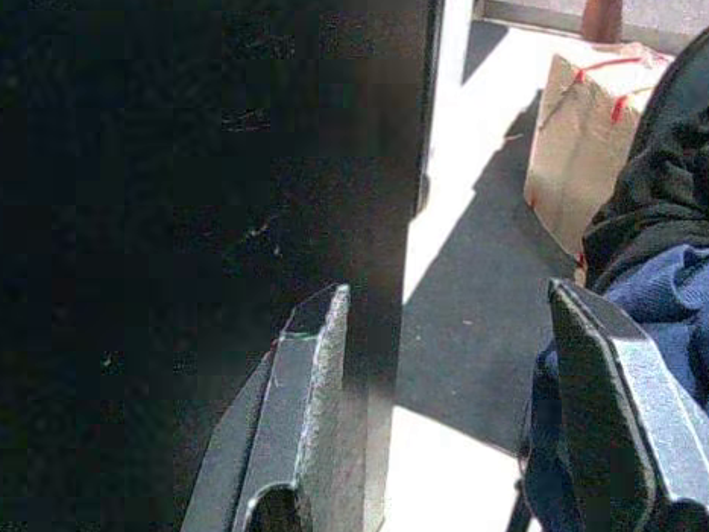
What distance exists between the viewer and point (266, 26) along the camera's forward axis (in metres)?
0.232

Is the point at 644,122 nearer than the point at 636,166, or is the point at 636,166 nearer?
the point at 636,166

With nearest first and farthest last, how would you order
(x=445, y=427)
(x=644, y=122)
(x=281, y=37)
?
1. (x=281, y=37)
2. (x=644, y=122)
3. (x=445, y=427)

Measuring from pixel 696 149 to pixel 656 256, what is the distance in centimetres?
6.6

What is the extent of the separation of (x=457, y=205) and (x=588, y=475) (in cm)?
122.1

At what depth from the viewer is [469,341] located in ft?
3.437

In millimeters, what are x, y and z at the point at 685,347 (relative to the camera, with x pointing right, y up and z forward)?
(114, -28, 210)

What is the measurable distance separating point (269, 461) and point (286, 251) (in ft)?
0.770

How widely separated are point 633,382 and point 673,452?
1.0cm

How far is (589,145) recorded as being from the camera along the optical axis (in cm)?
109.4

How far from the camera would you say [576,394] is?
0.095 metres

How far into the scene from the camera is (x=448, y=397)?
37.82 inches

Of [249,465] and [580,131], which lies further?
[580,131]

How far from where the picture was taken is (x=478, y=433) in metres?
0.927

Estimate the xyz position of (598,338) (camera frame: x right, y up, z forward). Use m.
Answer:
(0.034, -0.010, 0.087)

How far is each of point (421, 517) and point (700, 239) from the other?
669mm

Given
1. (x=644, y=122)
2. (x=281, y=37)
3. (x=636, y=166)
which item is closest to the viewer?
(x=281, y=37)

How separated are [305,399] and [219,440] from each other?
1.2cm

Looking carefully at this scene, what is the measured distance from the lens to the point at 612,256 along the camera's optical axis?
0.309m

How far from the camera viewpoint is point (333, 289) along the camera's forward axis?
11.0 centimetres

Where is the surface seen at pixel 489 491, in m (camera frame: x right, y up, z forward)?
(0.187, -0.311, 0.867)

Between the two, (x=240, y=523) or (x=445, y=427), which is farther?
(x=445, y=427)

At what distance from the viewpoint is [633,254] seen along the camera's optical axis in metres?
0.279
